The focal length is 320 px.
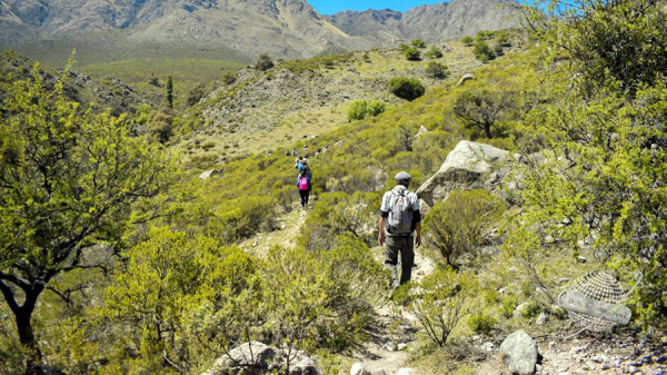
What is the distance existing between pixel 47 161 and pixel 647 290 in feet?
25.0

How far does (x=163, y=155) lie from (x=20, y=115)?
232 centimetres

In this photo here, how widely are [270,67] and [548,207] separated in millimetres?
55015

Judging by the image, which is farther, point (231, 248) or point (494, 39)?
point (494, 39)

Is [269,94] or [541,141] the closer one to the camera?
[541,141]

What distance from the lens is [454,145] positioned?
11.6 metres

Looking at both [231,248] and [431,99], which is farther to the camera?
[431,99]

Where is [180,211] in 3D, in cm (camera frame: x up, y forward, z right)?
(-51, 670, -319)

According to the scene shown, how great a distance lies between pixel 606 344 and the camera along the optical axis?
2877 millimetres

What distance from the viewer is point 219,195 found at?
15844mm

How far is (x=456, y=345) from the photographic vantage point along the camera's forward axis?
3541 millimetres

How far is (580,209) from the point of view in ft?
9.71

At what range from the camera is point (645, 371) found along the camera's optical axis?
8.10 feet

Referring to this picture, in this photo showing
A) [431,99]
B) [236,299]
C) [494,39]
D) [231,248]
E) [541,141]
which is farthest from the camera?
[494,39]

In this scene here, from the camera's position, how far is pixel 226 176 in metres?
20.8

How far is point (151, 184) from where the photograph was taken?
640 cm

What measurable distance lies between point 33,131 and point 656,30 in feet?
26.9

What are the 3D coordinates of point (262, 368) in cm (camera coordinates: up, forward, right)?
(-183, 324, -71)

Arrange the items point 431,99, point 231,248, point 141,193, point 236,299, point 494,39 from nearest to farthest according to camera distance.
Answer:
point 236,299, point 231,248, point 141,193, point 431,99, point 494,39

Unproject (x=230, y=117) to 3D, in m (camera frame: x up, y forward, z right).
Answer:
(8.52, 39.03, -12.52)

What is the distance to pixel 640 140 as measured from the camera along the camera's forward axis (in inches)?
113

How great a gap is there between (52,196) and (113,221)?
895mm

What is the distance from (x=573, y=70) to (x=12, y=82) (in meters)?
8.21
